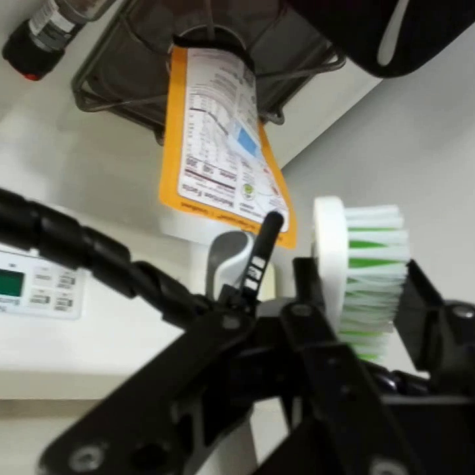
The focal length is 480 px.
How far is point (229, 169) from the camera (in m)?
0.40
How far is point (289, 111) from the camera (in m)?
0.60
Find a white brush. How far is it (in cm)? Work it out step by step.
Position in the image: (363, 254)
Edges: (320, 277), (404, 280)
Apparent span = √((404 - 320)² + (280 - 277)²) = 84 px
Physical span ≈ 2.7 cm
Depth = focal length × physical span / apparent span = 480 × 2.7 / 84 = 15.4 cm
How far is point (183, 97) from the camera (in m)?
0.40
